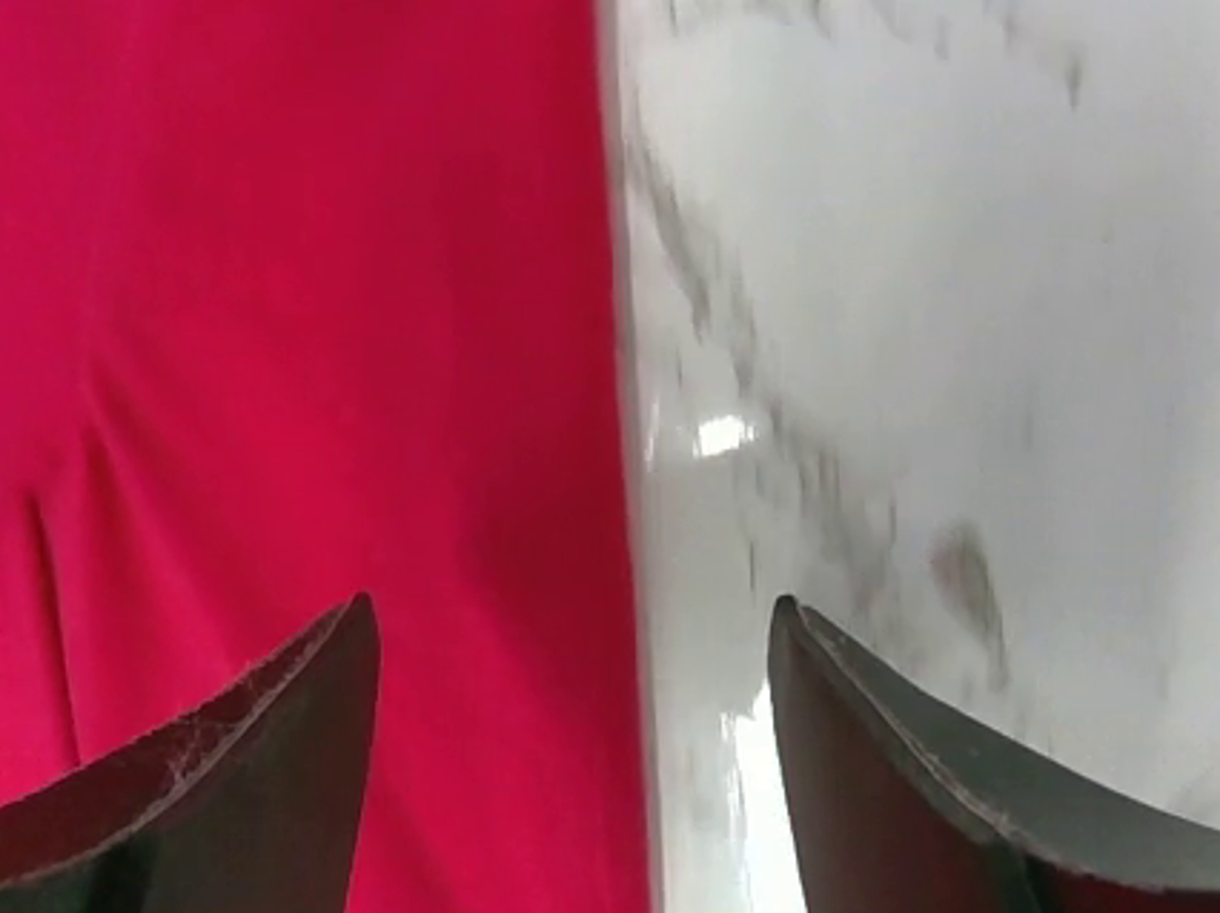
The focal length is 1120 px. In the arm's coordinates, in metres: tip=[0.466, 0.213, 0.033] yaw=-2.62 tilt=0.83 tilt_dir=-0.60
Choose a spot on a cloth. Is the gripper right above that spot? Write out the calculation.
Cloth: pixel (141, 187)
Going straight down, the gripper lands at: (616, 604)
Gap right in the image ≈ -0.078 m
Gap up in the image ≈ 0.063 m
Image right, in the arm's axes = (cos(yaw), sin(yaw)) = (cos(-2.62), sin(-2.62)) = (-0.867, -0.498)
Image up, in the arm's axes = (-sin(yaw), cos(yaw)) = (0.498, -0.867)
Move = gap right × image right + gap up × image up = -0.078 × (-0.867, -0.498) + 0.063 × (0.498, -0.867) = (0.099, -0.016) m
New position = tip + move = (0.466, 0.213) + (0.099, -0.016) = (0.565, 0.197) m
Length of the move = √(0.099² + (-0.016)²) = 0.100 m
Lined up (within 0.02 m)? 0.100 ≥ 0.02, so no
